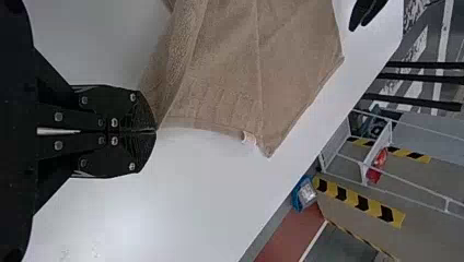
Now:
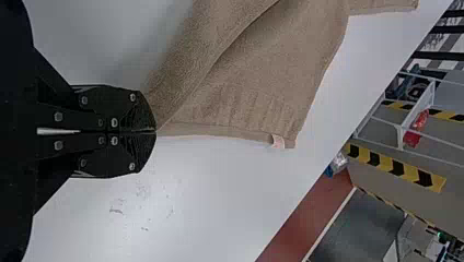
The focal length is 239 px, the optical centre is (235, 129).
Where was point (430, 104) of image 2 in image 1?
[389, 142]
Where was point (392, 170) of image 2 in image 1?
[358, 205]
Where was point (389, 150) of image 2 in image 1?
[354, 185]
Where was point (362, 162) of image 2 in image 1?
[331, 196]
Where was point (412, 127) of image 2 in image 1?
[373, 164]
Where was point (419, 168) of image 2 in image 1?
[382, 204]
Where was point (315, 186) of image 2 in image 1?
[286, 220]
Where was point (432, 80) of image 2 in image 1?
[389, 120]
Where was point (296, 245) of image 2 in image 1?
out of view
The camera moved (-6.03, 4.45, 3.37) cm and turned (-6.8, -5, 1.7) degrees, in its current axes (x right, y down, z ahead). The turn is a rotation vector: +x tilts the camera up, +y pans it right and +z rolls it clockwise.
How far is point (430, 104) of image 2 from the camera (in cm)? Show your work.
In image 1: (389, 142)
Lens distortion: small
Without the rotation = (389, 142) rotated by (6.8, 5, -1.7) degrees = (421, 108)
Shift in x = 421 - 430 = -9 px, too small to triangulate
Depth ≈ 199.5 cm
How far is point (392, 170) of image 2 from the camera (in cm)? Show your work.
In image 1: (358, 205)
Lens distortion: small
Without the rotation = (358, 205) rotated by (6.8, 5, -1.7) degrees = (383, 174)
Shift in x = 383 - 392 = -9 px, too small to triangulate
Depth ≈ 198.8 cm
